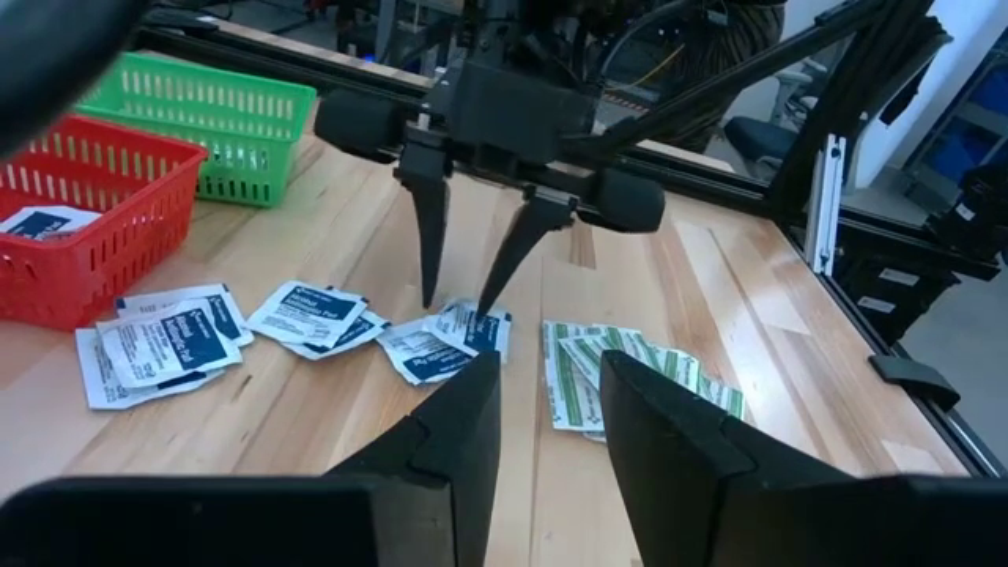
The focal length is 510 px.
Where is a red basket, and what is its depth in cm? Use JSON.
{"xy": [103, 167], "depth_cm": 28.7}
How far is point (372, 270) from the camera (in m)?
0.325
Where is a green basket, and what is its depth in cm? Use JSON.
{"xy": [237, 112], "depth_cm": 39.3}
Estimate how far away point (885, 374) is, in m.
0.365
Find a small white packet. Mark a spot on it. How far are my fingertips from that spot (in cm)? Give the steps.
Where the fingertips would meet: pixel (554, 377), depth ≈ 11.0 cm
Small white packet: pixel (306, 315), depth ≈ 27.4 cm
Ahead = object depth − fingertip depth = 27.4 − 11.0 = 16.4 cm
Right of the fingertips ≈ -11.8 cm
Down from the fingertips ≈ -0.4 cm
Total distance = √(ahead² + right² + down²) = √(16.4² + (-11.8)² + (-0.4)²) = 20.2 cm
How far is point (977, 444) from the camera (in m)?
0.330
